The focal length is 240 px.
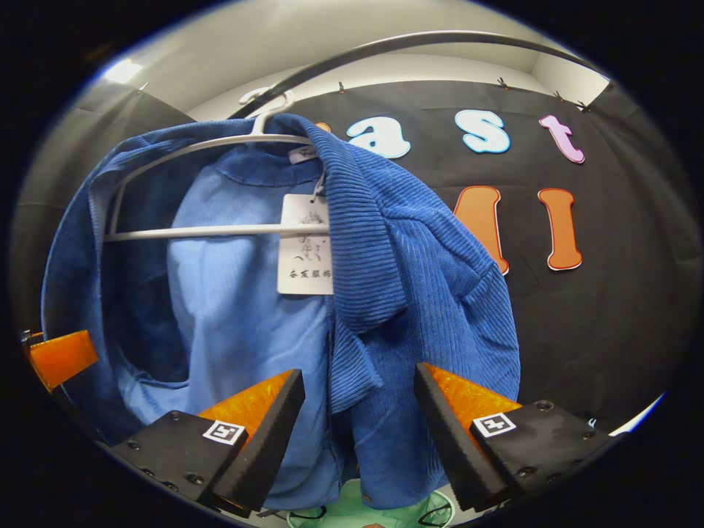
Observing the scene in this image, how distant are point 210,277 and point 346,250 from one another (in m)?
0.105

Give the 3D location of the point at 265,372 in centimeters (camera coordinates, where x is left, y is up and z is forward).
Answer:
(7.1, -10.1, 16.5)

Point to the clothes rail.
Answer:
[394, 44]

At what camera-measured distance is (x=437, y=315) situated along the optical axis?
0.158 meters

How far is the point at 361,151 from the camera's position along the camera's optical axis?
0.193m

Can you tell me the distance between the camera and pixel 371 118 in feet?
2.550

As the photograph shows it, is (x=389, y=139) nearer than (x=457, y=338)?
No

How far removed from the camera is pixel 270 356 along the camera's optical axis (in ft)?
0.566

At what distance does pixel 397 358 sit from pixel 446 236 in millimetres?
120

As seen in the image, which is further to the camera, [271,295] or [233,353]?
[271,295]

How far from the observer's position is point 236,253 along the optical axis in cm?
17.0

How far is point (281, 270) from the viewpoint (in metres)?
0.189

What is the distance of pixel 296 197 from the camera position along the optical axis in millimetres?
191

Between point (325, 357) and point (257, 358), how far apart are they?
0.187 ft

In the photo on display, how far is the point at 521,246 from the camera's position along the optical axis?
22.98 inches

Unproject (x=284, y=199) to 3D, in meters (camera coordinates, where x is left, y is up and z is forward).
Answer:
(0.058, 0.064, 0.190)

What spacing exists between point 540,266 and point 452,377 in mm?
701

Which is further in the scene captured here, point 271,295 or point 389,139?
point 389,139

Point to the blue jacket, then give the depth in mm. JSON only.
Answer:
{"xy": [394, 279], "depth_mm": 169}
